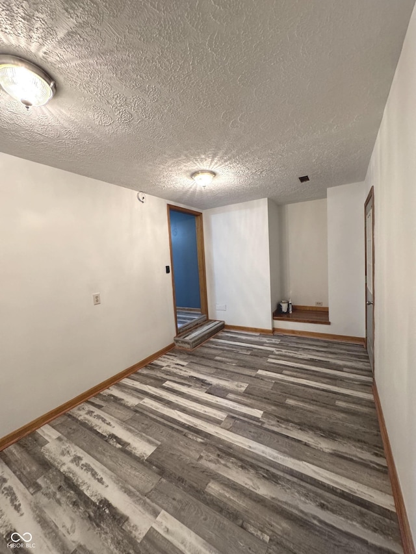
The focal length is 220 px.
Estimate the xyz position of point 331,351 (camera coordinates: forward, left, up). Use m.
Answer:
(3.09, -1.74, -1.06)

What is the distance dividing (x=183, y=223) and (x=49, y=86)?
3824 mm

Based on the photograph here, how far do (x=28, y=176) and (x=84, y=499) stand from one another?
99.7 inches

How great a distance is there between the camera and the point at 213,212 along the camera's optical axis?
4.26m

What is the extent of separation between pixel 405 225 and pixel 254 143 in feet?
4.41

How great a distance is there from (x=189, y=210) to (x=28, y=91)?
296 cm

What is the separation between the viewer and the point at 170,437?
178cm

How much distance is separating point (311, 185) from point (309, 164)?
833 millimetres

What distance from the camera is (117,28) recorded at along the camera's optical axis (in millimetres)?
920

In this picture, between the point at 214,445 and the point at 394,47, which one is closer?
the point at 394,47

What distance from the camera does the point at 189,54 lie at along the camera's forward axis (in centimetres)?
104

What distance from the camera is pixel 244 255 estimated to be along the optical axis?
4.02 metres

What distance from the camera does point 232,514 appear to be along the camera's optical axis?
47.8 inches

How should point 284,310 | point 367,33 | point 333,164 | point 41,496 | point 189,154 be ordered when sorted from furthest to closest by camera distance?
point 284,310
point 333,164
point 189,154
point 41,496
point 367,33

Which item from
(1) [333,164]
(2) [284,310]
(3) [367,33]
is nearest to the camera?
(3) [367,33]

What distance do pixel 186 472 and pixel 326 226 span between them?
162 inches

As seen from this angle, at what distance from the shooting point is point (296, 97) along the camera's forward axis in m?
1.37

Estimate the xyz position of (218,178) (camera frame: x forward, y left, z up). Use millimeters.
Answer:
(2719, -134, 1222)

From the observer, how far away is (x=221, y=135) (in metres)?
1.74

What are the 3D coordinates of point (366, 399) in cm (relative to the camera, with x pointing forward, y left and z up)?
(207, -150, -116)

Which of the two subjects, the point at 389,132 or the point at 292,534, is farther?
the point at 389,132

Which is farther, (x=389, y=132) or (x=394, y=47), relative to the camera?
(x=389, y=132)

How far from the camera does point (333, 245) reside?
3408 mm
